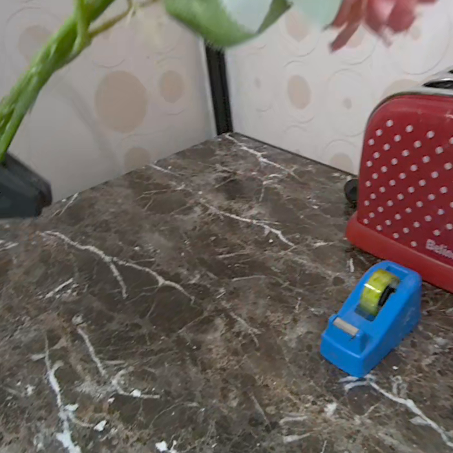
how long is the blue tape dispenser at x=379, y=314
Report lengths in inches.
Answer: around 5 inches
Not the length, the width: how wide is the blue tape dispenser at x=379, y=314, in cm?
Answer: Best guess: 6 centimeters.
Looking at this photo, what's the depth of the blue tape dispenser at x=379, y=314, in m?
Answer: Around 0.42 meters.
